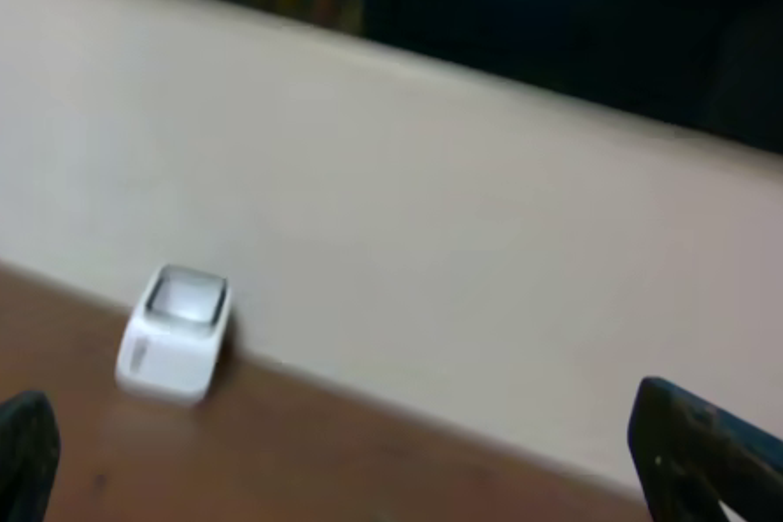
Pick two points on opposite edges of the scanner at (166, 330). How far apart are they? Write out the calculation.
Real size ≈ 9.0 cm
Edges: (127, 321), (221, 344)
Size in the image = √((221 - 127)² + (344 - 321)²) = 97 px
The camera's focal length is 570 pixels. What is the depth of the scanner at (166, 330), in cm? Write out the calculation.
Depth = focal length × real size / size in the image = 570 × 9.0 / 97 = 52.9 cm
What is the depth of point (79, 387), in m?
0.51
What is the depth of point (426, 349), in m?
0.63
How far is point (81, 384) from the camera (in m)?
0.52
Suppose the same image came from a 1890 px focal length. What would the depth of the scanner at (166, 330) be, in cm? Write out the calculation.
Depth = focal length × real size / size in the image = 1890 × 9.0 / 97 = 175.4 cm
